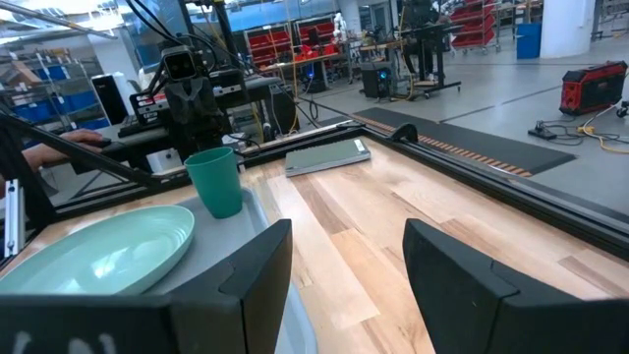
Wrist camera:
### Project the fingertip-to-cup at (x=210, y=165) vector onto the approach axis: how long is it?
About 0.368 m.

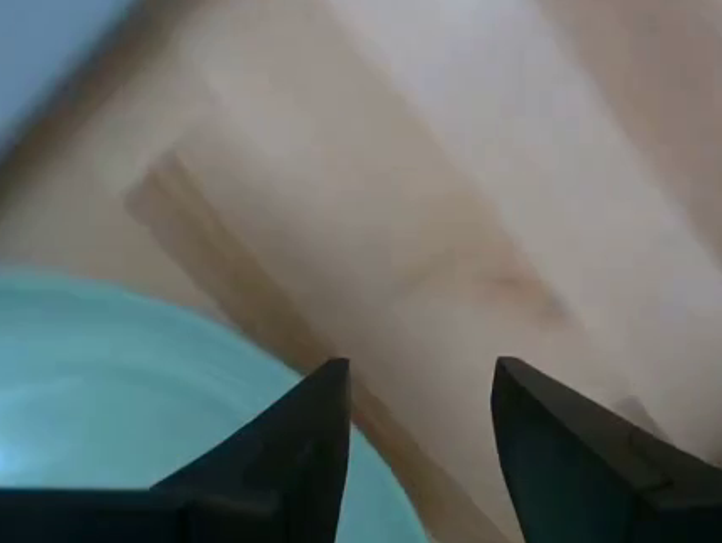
### Project the fingertip-to-plate at (x=19, y=379) vector onto the approach axis: how long is it?
About 0.073 m.

